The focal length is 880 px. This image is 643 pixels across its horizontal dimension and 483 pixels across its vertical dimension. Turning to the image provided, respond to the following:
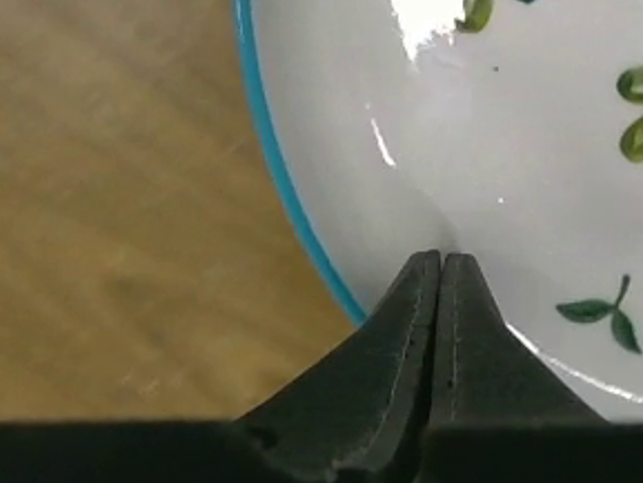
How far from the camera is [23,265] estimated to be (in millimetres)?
177

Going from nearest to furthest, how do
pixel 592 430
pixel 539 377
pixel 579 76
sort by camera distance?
1. pixel 592 430
2. pixel 539 377
3. pixel 579 76

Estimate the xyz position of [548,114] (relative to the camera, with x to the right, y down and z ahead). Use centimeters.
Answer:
(4.0, -2.2, 14.9)

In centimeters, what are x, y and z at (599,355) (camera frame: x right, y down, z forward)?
(5.2, 2.2, 16.2)

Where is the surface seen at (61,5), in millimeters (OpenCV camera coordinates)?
(-44, -41, 156)

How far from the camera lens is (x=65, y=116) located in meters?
0.164

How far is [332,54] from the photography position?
0.150 meters

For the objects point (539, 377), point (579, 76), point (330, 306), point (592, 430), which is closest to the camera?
point (592, 430)

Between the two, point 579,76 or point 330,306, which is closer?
point 579,76

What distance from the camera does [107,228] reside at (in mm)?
172

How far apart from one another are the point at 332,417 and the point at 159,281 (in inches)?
3.82

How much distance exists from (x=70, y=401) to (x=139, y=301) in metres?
0.028

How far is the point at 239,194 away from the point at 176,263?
0.74 inches

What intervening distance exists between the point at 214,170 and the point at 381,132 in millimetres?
32

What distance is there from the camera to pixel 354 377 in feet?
0.310

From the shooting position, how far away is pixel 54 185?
170 mm

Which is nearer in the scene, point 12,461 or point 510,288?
point 12,461

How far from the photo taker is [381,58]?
0.149 meters

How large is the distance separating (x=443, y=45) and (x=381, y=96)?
0.046 feet

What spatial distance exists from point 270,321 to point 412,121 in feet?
0.166

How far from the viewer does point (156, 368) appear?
0.603 ft

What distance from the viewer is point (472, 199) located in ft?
0.510

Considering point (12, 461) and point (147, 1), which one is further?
point (147, 1)
